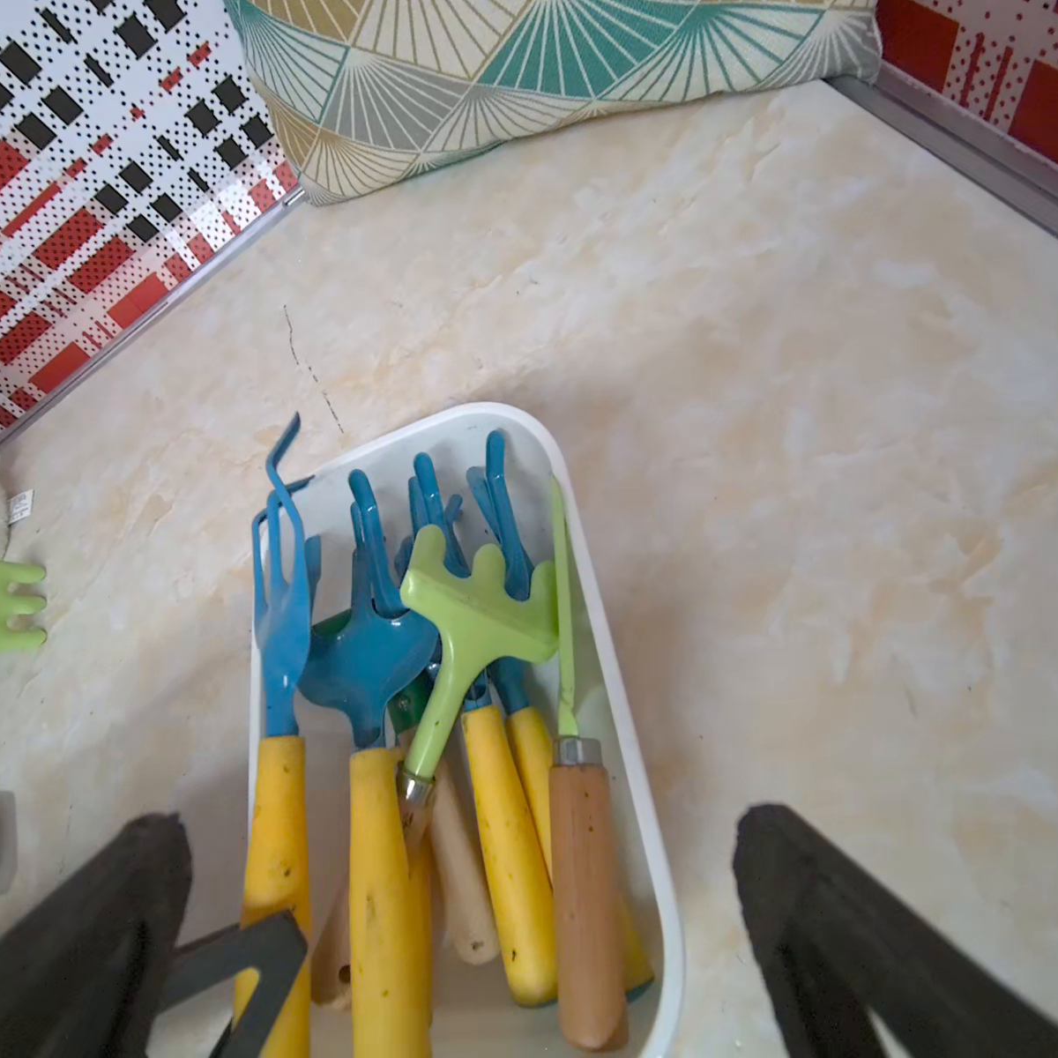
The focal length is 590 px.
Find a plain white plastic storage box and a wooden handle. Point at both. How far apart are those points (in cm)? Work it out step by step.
Plain white plastic storage box: at (476, 1023), depth ≈ 23.0 cm
Wooden handle: at (587, 875), depth ≈ 20.6 cm
Difference in the image plane ≈ 7.7 cm
Depth difference = 23.0 - 20.6 = 2.4 cm
Total distance = √(difference in the image plane² + depth difference²) = √(7.7² + 2.4²) = 8.1 cm
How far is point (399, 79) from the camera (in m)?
0.361
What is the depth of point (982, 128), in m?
0.347
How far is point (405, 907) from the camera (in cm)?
20.6
